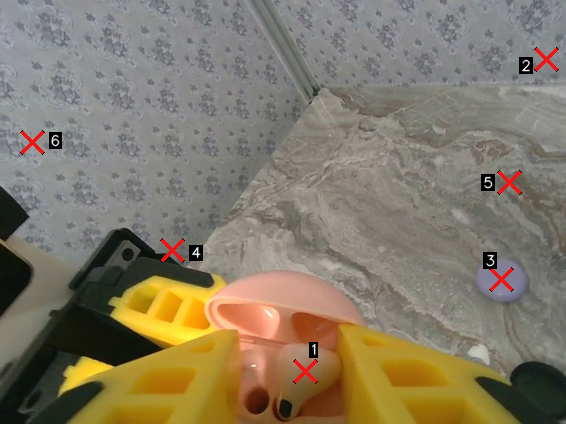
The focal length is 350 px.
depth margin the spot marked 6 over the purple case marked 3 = 165 millimetres
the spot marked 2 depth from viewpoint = 510 millimetres
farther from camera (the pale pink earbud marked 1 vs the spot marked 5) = the spot marked 5
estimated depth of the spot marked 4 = 756 millimetres
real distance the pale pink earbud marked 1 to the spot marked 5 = 484 millimetres
